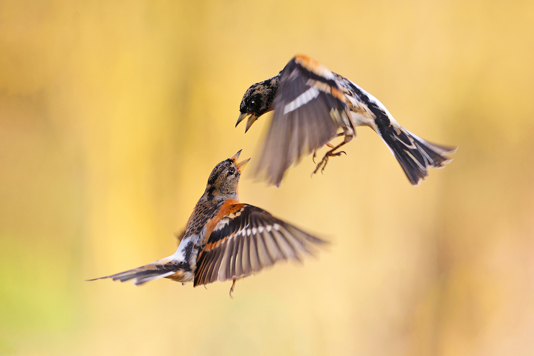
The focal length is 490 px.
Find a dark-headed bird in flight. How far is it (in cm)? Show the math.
Location: (327, 120)
Edge pixels: (242, 99), (453, 152)
Span in pixels = √((453 − 242)² + (152 − 99)²) = 218 px
Actual span ≈ 13.5 cm
Distance from the camera = focal length × actual span / span in pixels = 490 × 13.5 / 218 = 30.3 cm
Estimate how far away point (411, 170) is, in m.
0.365
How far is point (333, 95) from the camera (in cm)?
30.4
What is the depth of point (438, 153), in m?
0.381
